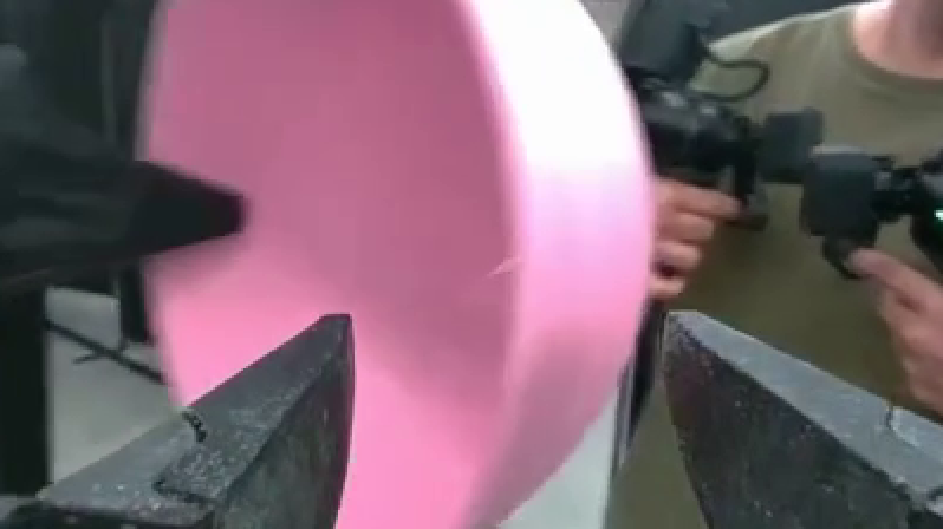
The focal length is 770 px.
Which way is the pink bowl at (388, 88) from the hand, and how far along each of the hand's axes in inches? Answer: 1.0 inches left / 0.6 inches up / 4.8 inches forward
